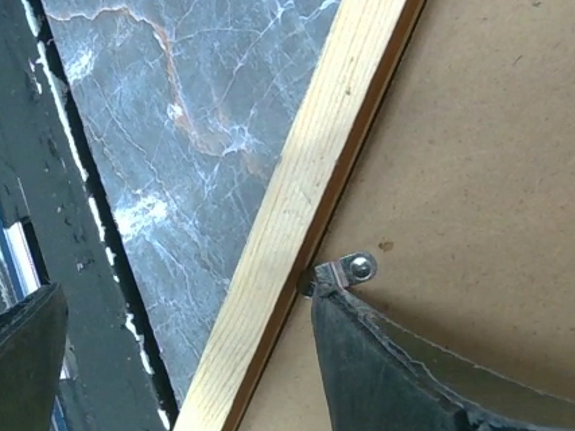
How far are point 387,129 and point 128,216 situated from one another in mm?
102

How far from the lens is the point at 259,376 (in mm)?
169

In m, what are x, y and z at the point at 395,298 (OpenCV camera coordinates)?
(0.026, 0.020, 0.148)

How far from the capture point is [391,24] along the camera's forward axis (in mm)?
132

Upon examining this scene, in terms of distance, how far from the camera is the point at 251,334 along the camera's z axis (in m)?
0.158

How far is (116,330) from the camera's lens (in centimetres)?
21.2

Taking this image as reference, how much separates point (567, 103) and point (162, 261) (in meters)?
0.127

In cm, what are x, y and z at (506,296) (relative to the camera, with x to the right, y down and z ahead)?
(4.7, 1.8, 13.6)

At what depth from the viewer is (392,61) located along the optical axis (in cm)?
14.0

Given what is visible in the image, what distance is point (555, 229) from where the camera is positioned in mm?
131

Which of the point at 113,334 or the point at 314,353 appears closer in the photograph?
the point at 314,353

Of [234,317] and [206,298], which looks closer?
[234,317]

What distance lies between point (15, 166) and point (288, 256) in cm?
14.6

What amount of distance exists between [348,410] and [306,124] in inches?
2.62

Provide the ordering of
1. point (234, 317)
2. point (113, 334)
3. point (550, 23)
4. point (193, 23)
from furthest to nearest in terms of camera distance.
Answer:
point (113, 334) → point (193, 23) → point (234, 317) → point (550, 23)

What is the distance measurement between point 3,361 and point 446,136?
10.4 cm

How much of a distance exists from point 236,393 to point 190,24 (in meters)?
0.114

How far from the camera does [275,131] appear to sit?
17.2cm

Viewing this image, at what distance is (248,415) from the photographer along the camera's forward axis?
0.173 m

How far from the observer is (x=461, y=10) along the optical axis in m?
0.135

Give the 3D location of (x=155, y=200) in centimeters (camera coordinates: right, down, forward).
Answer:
(-4.6, -0.5, 19.7)

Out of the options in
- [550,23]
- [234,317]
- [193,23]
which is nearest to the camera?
[550,23]
